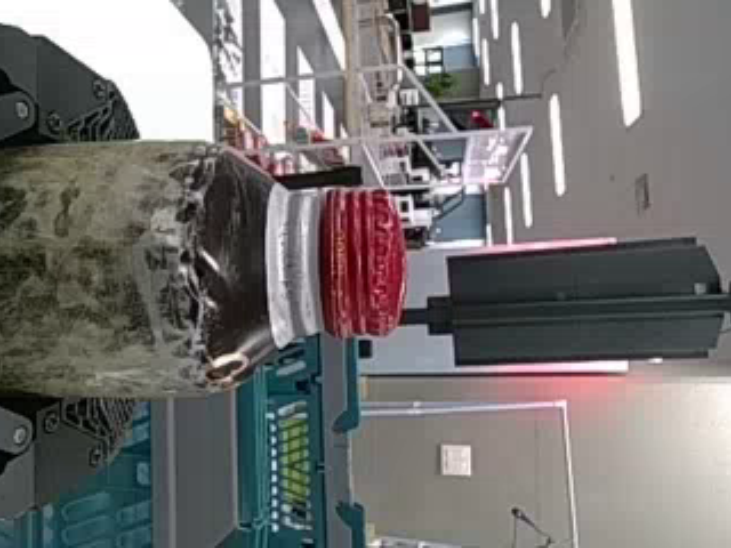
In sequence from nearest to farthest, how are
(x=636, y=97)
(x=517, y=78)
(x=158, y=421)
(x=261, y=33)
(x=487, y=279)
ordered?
(x=158, y=421), (x=487, y=279), (x=261, y=33), (x=636, y=97), (x=517, y=78)

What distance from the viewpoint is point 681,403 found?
2054mm

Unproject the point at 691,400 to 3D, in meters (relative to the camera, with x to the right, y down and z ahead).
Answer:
(1.279, 0.501, 2.051)

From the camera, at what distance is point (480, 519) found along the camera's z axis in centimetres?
214.4

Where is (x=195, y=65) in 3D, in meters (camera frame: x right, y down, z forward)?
(-0.259, -0.318, 0.730)

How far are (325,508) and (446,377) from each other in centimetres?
174.3

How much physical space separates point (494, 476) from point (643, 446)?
0.592m

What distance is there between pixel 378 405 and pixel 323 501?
5.206ft

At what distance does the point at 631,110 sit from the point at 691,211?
123.0 cm

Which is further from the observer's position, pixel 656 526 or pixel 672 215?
pixel 672 215

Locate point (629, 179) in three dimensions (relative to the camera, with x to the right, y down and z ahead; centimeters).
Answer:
(210.4, -76.2, 413.0)

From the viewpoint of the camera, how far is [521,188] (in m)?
6.554

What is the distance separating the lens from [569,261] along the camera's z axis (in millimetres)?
1518

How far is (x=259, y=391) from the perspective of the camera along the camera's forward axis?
0.262m

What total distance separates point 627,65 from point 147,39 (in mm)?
4566

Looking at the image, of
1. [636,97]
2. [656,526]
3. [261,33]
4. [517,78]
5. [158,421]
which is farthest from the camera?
[517,78]

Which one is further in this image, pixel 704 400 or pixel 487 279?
pixel 704 400

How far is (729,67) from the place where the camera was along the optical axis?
304.4 centimetres

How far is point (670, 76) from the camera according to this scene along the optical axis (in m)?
3.649

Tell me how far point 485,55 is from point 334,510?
705.3 cm

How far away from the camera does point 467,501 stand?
215.7 centimetres

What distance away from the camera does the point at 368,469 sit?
223.7cm

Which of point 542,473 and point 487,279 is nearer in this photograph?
point 487,279
